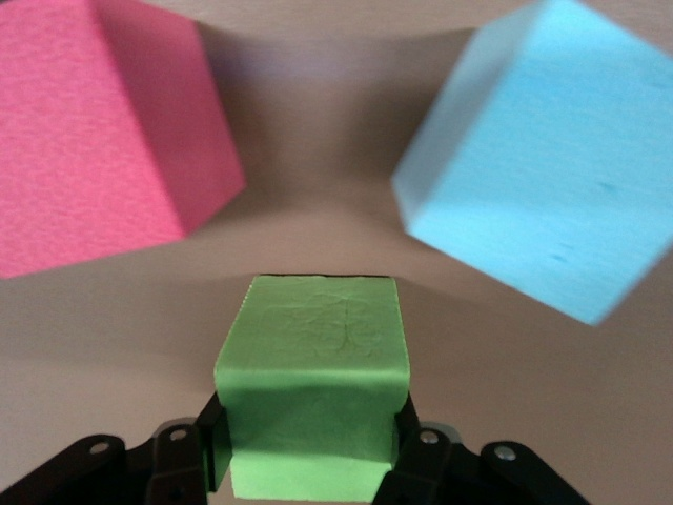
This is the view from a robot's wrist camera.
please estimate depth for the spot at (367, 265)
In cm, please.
17.3

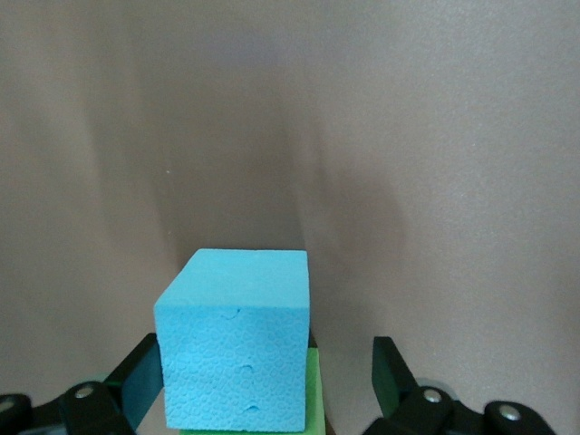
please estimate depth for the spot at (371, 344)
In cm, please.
19.2

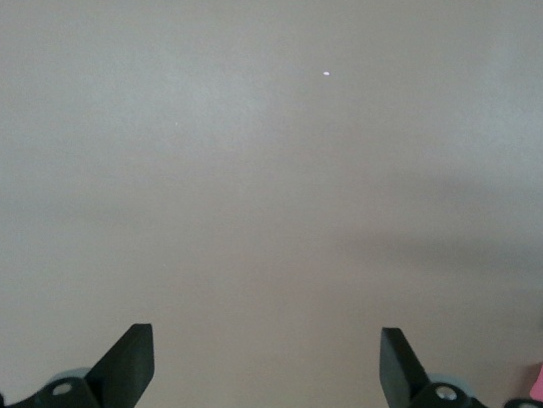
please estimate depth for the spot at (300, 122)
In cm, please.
56.6

